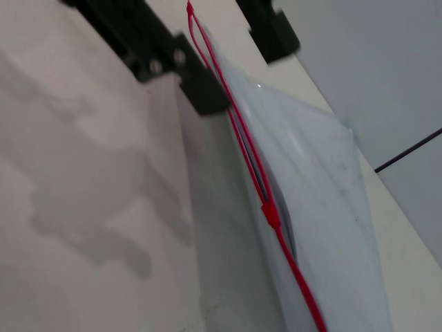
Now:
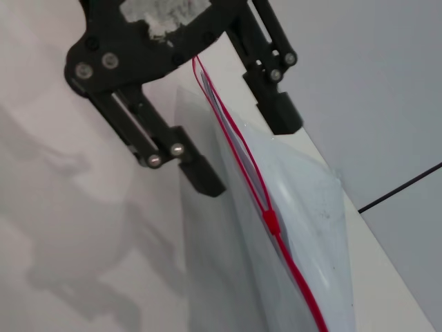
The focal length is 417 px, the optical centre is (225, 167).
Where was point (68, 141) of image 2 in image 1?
[71, 85]
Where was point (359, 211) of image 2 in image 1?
[375, 170]
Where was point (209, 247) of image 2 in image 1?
[218, 199]
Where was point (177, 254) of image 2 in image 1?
[185, 204]
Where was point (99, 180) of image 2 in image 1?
[103, 127]
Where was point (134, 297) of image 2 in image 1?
[140, 245]
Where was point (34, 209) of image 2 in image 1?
[35, 153]
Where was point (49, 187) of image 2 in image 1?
[51, 131]
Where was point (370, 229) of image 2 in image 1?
[386, 188]
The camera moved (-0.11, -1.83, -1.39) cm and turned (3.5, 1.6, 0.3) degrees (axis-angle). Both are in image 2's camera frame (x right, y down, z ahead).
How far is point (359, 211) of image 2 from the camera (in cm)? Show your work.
Same point in image 1: (375, 170)
Lens distortion: small
Corrected for the turn = (375, 170) rotated by (-3.5, -1.6, -0.3) degrees = (362, 195)
Disparity in y = 195 - 211 = -16 px
Pixels from centre = 195 - 167 = 28 px
Depth = (focal length * move down - pixels from centre * move ahead) / disparity = (417 * (-1.83) - 28 * (-1.39)) / (-16) = (-763.11 - (-38.92)) / (-16) = -724.19 / (-16) = 45.3 cm
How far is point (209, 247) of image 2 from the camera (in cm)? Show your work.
Same point in image 1: (218, 199)
Lens distortion: small
Corrected for the turn = (218, 199) rotated by (-3.5, -1.6, -0.3) degrees = (206, 225)
Disparity in y = 225 - 247 = -22 px
Pixels from centre = 225 - 167 = 58 px
Depth = (focal length * move down - pixels from centre * move ahead) / disparity = (417 * (-1.83) - 58 * (-1.39)) / (-22) = (-763.11 - (-80.62)) / (-22) = -682.49 / (-22) = 31.0 cm
